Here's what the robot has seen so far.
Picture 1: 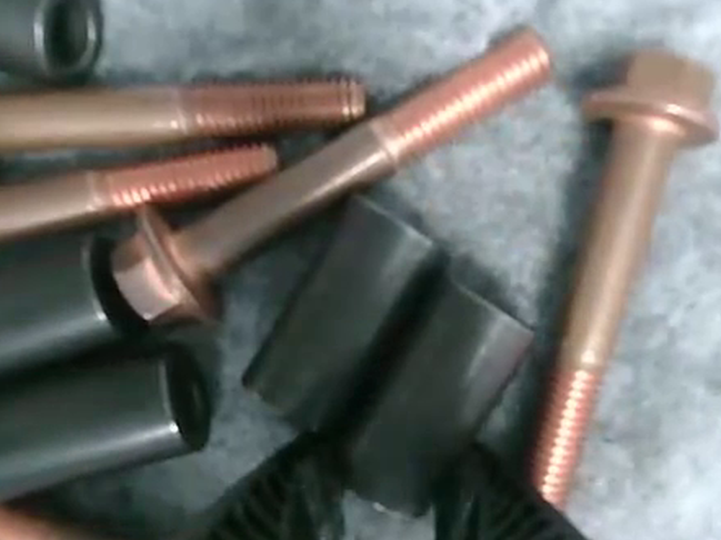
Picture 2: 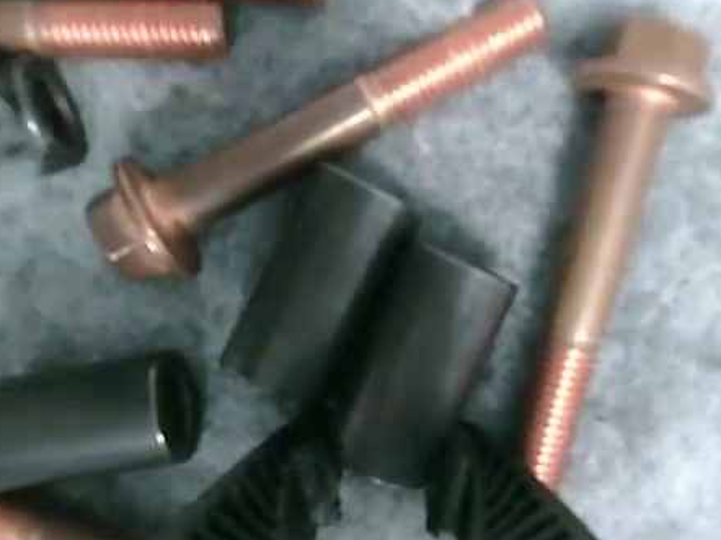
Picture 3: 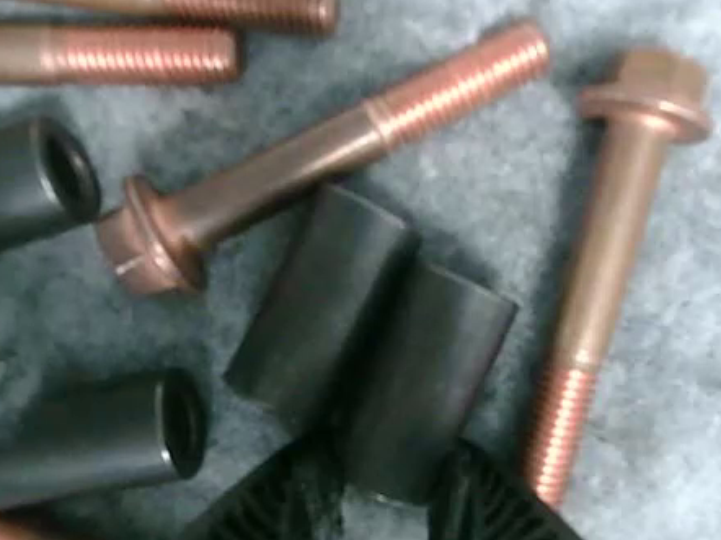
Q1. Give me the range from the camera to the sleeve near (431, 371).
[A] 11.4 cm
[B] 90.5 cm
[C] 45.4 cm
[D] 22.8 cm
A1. A

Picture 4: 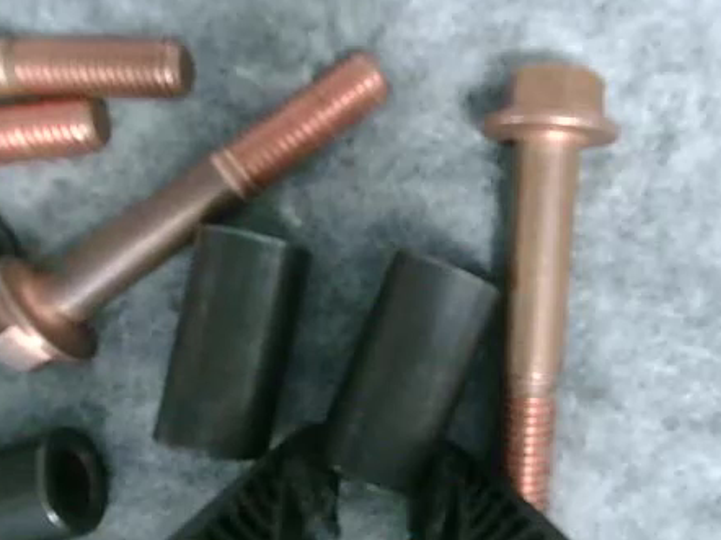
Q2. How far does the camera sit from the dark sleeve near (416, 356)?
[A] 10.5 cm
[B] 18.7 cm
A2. A

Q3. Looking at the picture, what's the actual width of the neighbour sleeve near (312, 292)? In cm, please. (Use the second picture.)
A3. 1.7 cm

